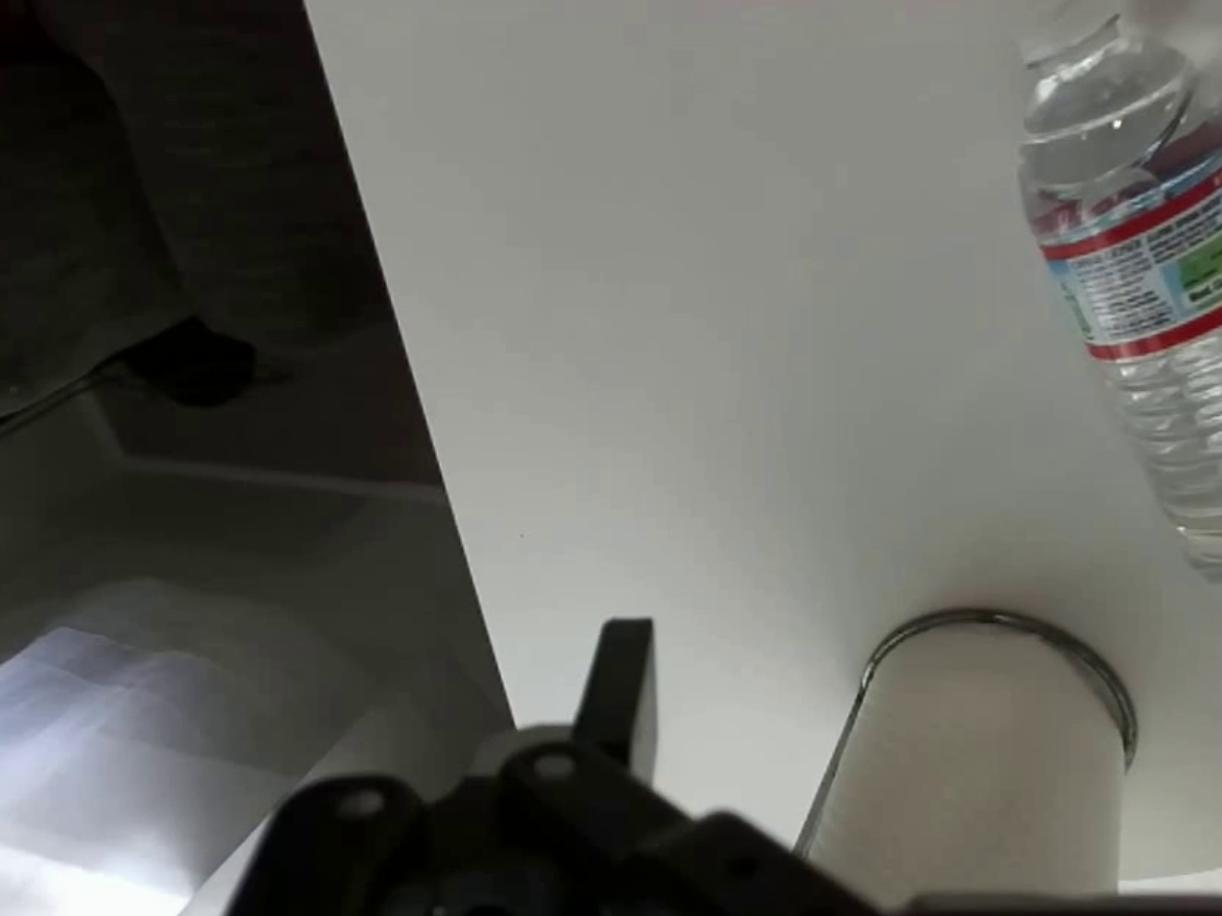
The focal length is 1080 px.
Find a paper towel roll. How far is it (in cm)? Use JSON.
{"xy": [966, 806], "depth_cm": 40.9}
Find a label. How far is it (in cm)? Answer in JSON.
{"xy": [1162, 277], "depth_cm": 31.1}
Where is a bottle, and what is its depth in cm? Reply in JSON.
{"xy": [1149, 208], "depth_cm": 30.4}
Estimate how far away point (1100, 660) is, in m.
0.470
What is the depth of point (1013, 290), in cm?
39.2
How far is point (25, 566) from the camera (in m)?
1.403
